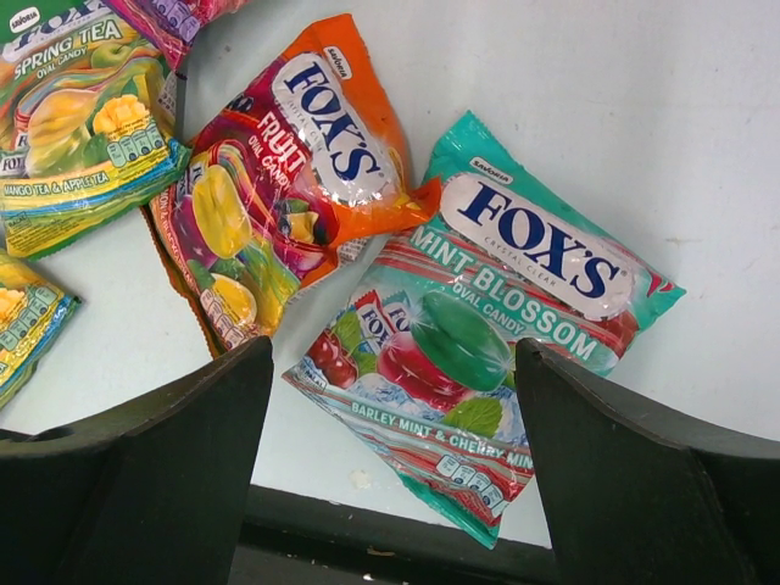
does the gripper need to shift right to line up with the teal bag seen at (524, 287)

Yes.

